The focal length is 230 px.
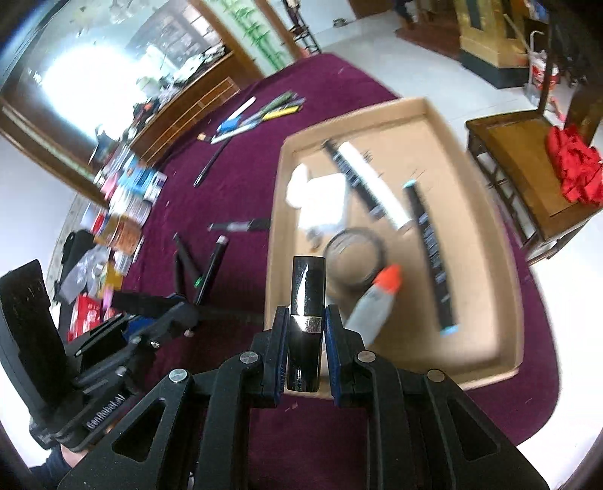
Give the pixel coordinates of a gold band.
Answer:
[306,324]

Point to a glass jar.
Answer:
[356, 260]

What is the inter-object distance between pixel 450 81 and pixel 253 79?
1.483m

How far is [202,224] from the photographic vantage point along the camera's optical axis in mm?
377

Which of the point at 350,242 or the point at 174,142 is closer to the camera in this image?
the point at 350,242

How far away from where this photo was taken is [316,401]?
189 mm

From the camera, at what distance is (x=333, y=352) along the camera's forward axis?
8.4 centimetres

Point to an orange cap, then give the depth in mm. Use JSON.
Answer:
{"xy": [388, 279], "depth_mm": 177}

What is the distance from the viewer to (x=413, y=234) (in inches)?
7.86

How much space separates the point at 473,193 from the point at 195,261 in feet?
1.266

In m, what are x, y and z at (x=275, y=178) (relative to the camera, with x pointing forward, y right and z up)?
(0.333, -0.041, 0.114)

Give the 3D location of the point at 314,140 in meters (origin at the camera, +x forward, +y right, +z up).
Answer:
(0.291, 0.015, 0.157)

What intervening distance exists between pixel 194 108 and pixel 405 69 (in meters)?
1.757

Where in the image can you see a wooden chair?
(528, 158)

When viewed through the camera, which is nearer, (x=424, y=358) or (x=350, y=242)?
(x=424, y=358)

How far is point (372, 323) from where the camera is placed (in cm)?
17.0

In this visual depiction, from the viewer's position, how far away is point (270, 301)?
0.213m

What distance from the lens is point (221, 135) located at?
1.586 feet

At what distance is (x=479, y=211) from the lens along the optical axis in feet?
0.539

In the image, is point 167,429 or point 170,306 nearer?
point 167,429

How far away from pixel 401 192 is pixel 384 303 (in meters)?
0.121
